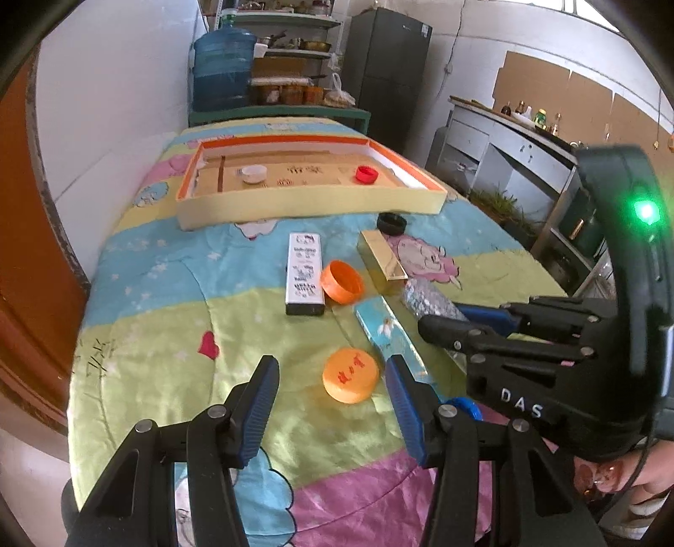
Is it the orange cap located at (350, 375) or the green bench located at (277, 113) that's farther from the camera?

The green bench.

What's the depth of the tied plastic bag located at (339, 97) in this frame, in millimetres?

933 mm.

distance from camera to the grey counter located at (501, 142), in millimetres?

954 mm.

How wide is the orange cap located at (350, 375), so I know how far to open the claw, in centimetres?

3.0 cm.

